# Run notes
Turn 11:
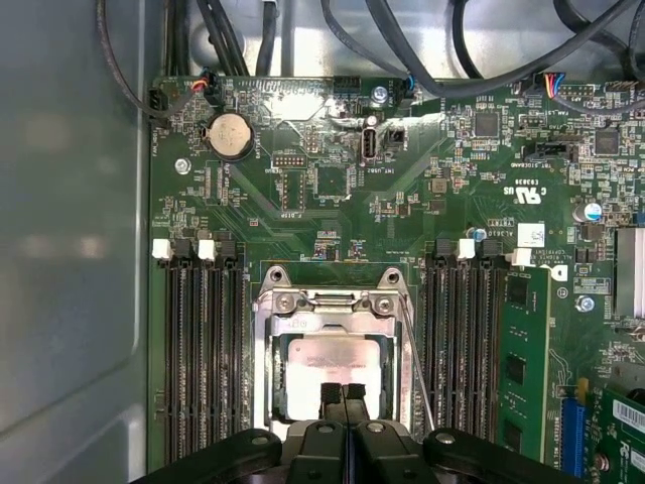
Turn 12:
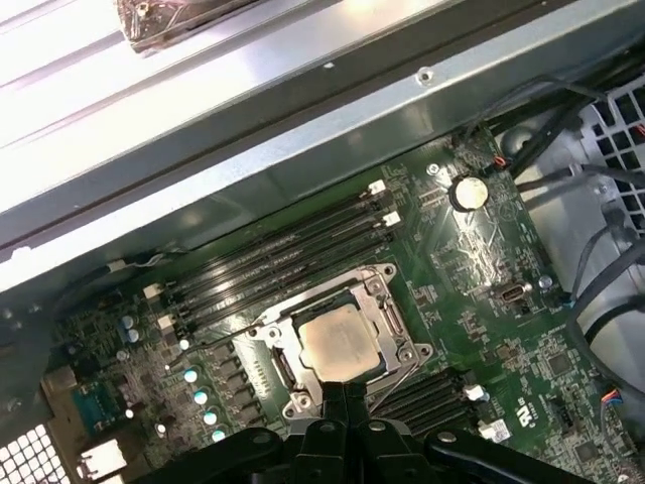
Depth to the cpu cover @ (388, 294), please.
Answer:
Around 24.7 centimetres
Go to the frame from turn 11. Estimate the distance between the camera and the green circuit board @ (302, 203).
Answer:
Around 19.2 centimetres
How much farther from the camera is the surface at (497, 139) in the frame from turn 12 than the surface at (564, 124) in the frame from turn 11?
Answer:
7.8 centimetres
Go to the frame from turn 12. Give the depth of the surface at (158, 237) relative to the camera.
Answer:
Around 19.8 centimetres
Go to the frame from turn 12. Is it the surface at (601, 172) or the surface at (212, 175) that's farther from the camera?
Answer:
The surface at (601, 172)
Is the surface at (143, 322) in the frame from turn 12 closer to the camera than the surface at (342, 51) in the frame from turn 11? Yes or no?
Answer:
No
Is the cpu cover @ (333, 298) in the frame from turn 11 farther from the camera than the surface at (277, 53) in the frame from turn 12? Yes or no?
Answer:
No
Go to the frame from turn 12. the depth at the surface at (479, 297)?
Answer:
Around 25.2 centimetres
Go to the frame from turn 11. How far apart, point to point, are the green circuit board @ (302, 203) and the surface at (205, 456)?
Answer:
Around 12.1 centimetres
